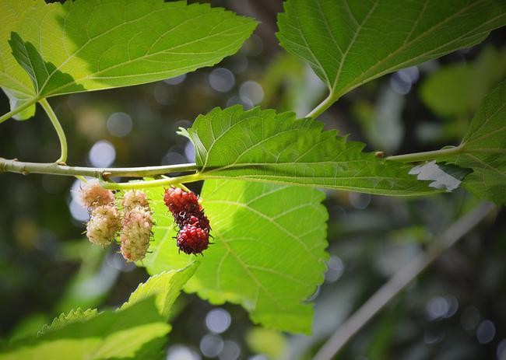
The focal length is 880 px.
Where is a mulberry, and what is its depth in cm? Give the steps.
Pixel: (188, 220)
Edge pixels: (176, 187), (200, 253)
Span in pixels = √((200 − 176)² + (253 − 187)²) = 70 px
Physical span ≈ 2.3 cm
Distance from the camera = focal length × physical span ÷ span in pixels = 880 × 2.3 ÷ 70 = 28.9 cm
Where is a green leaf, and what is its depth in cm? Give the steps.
Pixel: (293, 155)
Edge pixels: (183, 129), (433, 190)
Span in pixels = √((433 − 183)² + (190 − 129)²) = 257 px
Physical span ≈ 8.0 cm
Distance from the camera = focal length × physical span ÷ span in pixels = 880 × 8.0 ÷ 257 = 27.4 cm
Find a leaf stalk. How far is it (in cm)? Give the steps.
Pixel: (322, 106)
Edge pixels: (306, 117), (335, 96)
Span in pixels = √((335 − 306)² + (117 − 96)²) = 36 px
Physical span ≈ 1.2 cm
Distance from the camera = focal length × physical span ÷ span in pixels = 880 × 1.2 ÷ 36 = 29.3 cm
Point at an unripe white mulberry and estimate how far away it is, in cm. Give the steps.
Pixel: (136, 233)
Edge pixels: (131, 260), (140, 207)
Span in pixels = √((140 − 131)² + (260 − 207)²) = 54 px
Physical span ≈ 1.8 cm
Distance from the camera = focal length × physical span ÷ span in pixels = 880 × 1.8 ÷ 54 = 29.3 cm
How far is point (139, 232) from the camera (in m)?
0.286
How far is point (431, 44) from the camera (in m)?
0.278
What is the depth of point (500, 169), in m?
0.287
